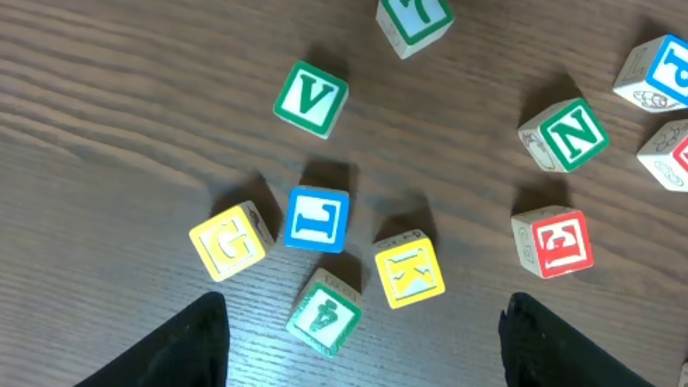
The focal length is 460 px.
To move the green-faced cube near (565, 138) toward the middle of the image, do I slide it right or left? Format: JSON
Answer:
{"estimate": "left"}
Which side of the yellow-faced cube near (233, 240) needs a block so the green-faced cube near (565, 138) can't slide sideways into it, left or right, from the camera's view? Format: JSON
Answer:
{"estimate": "right"}
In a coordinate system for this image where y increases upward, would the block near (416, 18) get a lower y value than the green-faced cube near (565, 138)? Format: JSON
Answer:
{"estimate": "no"}
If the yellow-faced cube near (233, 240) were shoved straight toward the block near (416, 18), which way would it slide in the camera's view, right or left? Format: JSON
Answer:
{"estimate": "right"}
